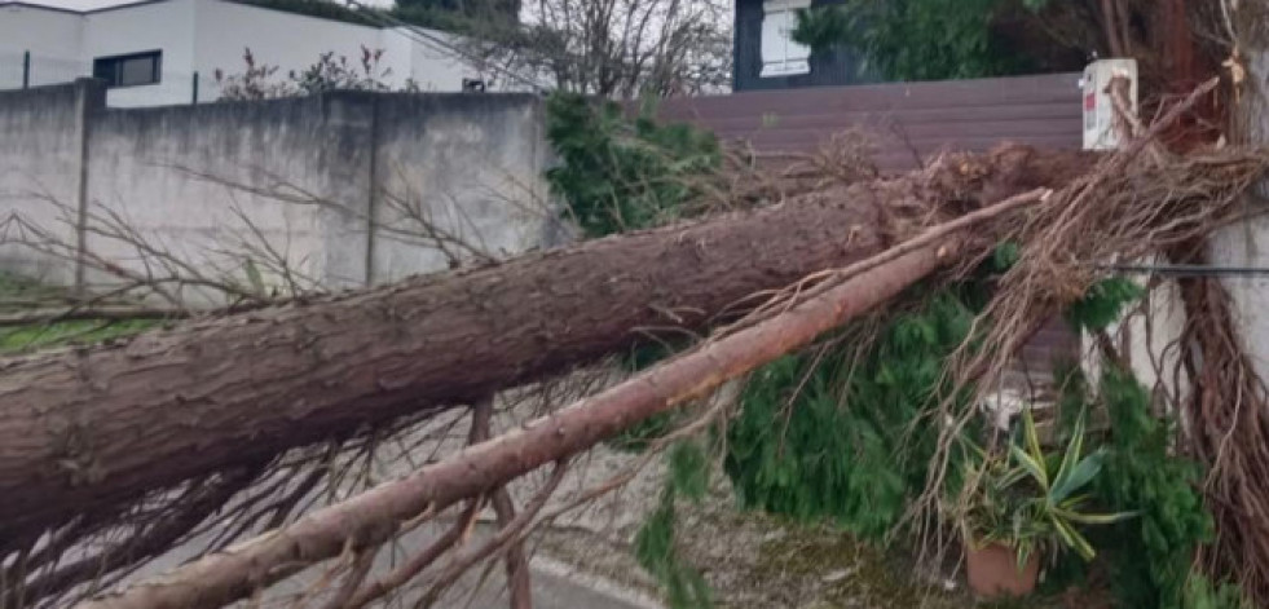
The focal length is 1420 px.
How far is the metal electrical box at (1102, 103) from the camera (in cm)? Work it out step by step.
Edge pixels: (1107, 58), (1111, 149)
Physical size ≈ 36.3 cm
Size in pixels = sqrt((1111 - 1107)^2 + (149 - 58)^2) = 91 px
Distance = focal length * physical size / size in pixels = 1420 * 36.3 / 91 = 566.4 cm
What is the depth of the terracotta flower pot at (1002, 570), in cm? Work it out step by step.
Edge pixels: (965, 570), (1039, 570)
Physical size ≈ 28.1 cm
Size in pixels = 1039 - 965 = 74 px
Distance = focal length * physical size / size in pixels = 1420 * 28.1 / 74 = 539.2 cm
